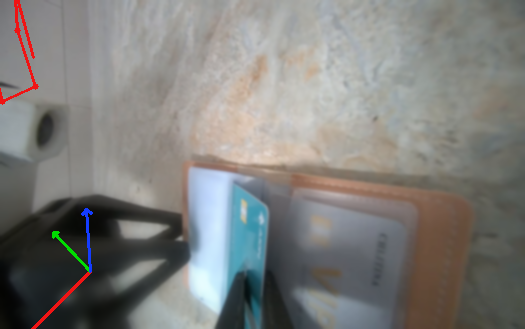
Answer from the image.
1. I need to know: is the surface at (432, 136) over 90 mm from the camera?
Nope.
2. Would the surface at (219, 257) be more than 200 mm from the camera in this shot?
Nope.
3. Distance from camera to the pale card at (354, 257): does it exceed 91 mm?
Nope.
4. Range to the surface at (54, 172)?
Approximately 493 mm.
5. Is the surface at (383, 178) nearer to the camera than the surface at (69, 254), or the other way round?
The surface at (383, 178).
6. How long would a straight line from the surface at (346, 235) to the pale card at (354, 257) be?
Approximately 8 mm.
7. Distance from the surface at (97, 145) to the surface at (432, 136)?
Approximately 598 mm.
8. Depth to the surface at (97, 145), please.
Approximately 455 mm.
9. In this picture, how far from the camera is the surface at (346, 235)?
Approximately 75 mm.
